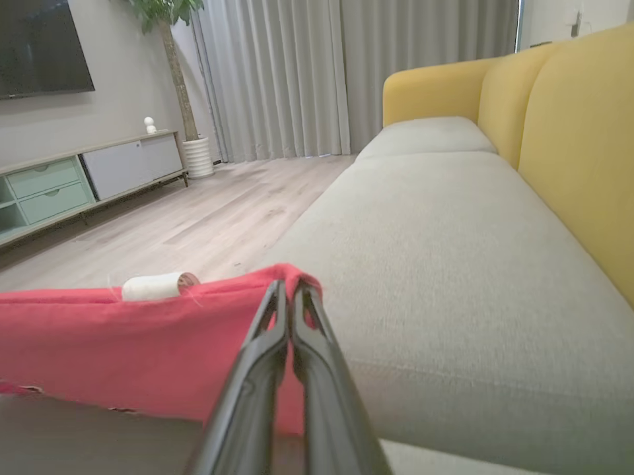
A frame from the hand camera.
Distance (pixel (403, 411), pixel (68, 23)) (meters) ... 3.08
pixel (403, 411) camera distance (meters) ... 0.33
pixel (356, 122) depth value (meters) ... 3.38
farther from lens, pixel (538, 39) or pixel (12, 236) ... pixel (538, 39)
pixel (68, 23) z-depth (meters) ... 2.16
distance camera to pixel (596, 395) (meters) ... 0.30
